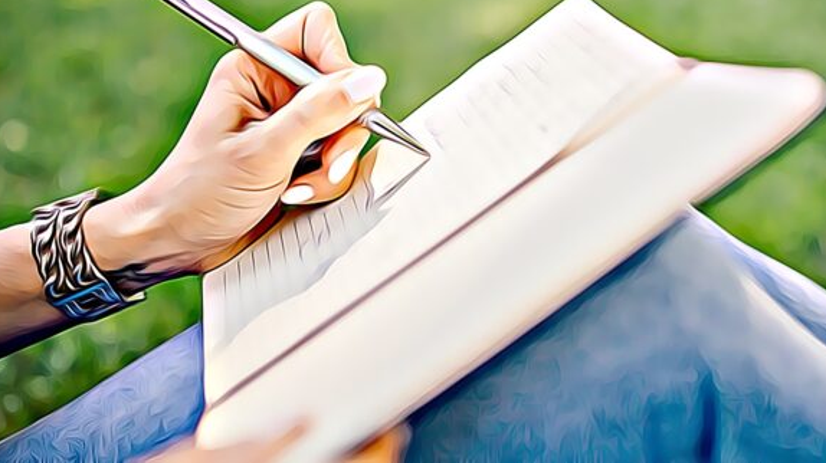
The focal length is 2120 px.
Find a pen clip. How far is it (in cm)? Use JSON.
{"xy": [193, 6], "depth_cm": 86.4}
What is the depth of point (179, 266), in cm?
84.6
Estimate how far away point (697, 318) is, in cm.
79.2
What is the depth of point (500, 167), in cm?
80.6
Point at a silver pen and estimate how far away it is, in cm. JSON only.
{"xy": [265, 56], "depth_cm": 84.8}
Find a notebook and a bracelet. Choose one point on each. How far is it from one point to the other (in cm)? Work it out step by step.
Notebook: pixel (479, 223), depth ≈ 79.0 cm
Bracelet: pixel (72, 260), depth ≈ 83.9 cm
Offset in the image plane ≈ 16.4 cm
Depth offset = 83.9 − 79.0 = 4.9 cm
Distance = √(offset in the image plane² + depth offset²) = √(16.4² + 4.9²) = 17.1 cm
